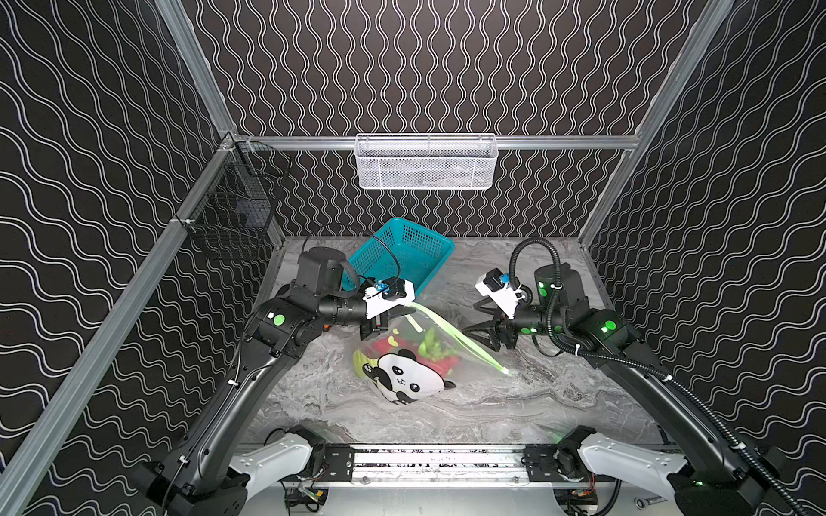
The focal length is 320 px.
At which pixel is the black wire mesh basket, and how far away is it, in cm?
(229, 210), 95.4 cm
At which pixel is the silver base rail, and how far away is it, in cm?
(345, 466), 75.3 cm
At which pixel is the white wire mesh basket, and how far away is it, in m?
(426, 161), 1.043 m
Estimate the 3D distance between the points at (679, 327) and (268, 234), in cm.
132.2
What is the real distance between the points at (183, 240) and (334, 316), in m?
0.454
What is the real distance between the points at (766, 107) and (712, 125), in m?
0.122
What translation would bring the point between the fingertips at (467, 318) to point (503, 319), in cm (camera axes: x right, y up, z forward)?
5.1, 1.2, -8.6
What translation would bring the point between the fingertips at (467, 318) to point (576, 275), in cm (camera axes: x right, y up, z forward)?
14.6, 9.3, -16.5
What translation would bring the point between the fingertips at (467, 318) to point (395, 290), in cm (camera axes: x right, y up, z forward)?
-14.1, 7.0, -19.3
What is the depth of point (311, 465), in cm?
66.5
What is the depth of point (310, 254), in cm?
47.7
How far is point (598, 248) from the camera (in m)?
1.199
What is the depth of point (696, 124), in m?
0.774
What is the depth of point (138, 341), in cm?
63.7
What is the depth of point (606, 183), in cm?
108.0
